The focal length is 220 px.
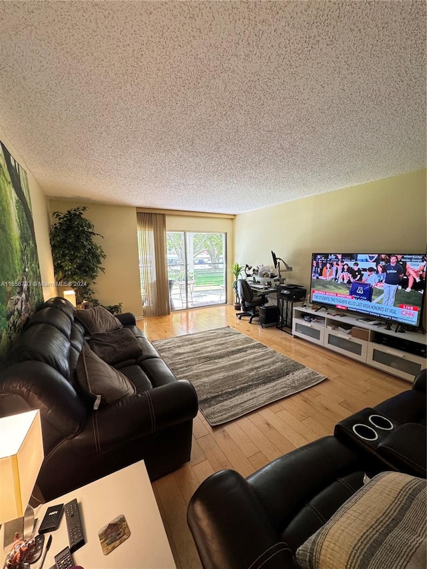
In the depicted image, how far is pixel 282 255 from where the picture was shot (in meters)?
4.43

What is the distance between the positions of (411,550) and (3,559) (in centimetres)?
117

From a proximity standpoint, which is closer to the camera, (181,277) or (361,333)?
(361,333)

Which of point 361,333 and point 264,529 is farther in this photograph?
point 361,333

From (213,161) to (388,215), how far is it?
233cm

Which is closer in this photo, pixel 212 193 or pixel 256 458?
pixel 256 458

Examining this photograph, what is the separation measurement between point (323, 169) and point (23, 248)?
10.1ft

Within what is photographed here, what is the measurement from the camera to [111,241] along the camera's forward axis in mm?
4359

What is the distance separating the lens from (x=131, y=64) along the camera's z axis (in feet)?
3.48

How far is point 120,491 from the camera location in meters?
0.94

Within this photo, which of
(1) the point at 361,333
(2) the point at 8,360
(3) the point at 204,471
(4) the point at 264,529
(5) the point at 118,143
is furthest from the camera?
(1) the point at 361,333

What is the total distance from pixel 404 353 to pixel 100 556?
2973 mm

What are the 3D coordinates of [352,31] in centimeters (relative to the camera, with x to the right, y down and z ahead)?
(57, -104, 91)

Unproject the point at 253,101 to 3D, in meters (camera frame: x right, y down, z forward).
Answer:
(0.24, -1.12, 1.36)

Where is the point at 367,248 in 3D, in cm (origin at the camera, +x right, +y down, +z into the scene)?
(213, -50, 306)

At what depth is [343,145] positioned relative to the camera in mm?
1941

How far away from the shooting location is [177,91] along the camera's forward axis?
126 cm

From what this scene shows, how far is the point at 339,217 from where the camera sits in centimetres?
336

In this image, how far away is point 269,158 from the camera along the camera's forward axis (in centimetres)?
221

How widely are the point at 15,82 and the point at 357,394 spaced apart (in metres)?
3.52

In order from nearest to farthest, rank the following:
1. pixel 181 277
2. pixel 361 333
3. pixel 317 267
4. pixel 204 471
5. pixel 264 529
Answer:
pixel 264 529, pixel 204 471, pixel 361 333, pixel 317 267, pixel 181 277

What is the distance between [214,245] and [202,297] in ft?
4.75

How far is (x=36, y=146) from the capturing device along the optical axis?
1894mm
